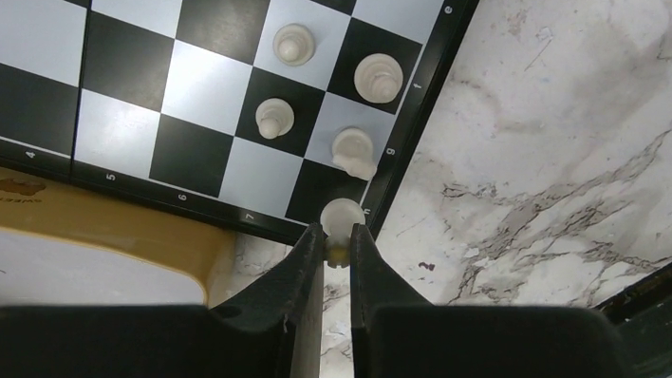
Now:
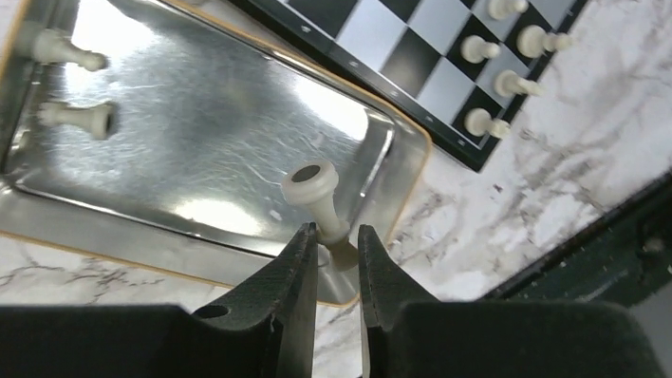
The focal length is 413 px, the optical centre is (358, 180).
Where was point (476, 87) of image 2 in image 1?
[304, 162]
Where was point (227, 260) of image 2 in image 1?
hidden
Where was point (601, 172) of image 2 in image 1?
[631, 215]
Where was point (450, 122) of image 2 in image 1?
[283, 213]
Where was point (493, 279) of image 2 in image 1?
hidden
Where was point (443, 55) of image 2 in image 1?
[236, 135]
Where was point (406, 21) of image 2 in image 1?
[159, 109]
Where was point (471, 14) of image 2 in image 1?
[252, 69]
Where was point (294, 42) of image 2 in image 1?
[29, 171]
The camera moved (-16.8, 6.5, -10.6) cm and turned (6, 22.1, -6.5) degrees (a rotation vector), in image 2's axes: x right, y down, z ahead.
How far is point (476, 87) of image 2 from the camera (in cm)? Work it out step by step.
Same point in image 1: (304, 162)
Lens distortion: small
Without the rotation = (304, 162) rotated by (-6, -22.1, 6.5) degrees = (124, 189)
Shift in x = 124 - 476 = -352 px
Pixels from centre = 124 - 358 = -234 px
Depth = (focal length · move right - pixels from centre · move ahead) / shift = (413 · (-16.8) - (-234) · (-10.6)) / (-352) = (-6938.4 - 2480.4) / (-352) = -9418.8 / (-352) = 26.8 cm
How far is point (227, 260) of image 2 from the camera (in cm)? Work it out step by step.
Same point in image 1: hidden, so can't triangulate
Estimated depth ≈ 25.9 cm
